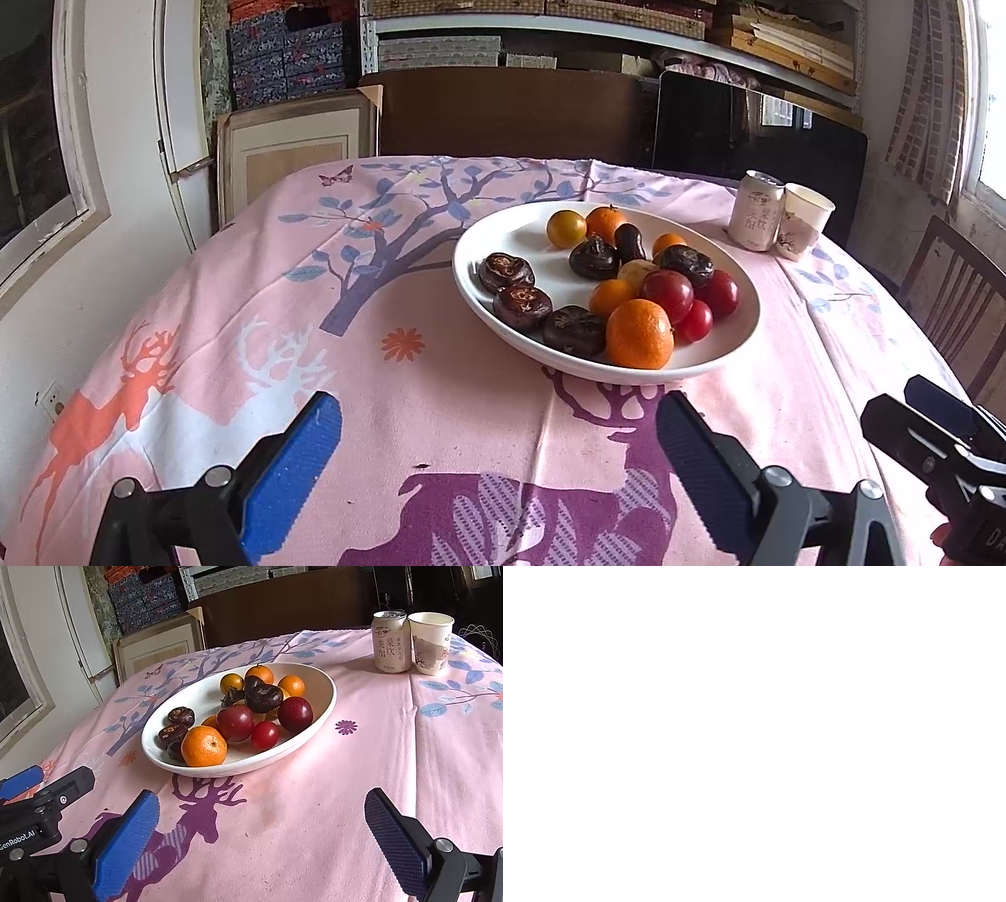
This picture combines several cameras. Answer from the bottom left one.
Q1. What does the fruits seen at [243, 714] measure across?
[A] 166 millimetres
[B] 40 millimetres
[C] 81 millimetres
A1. B

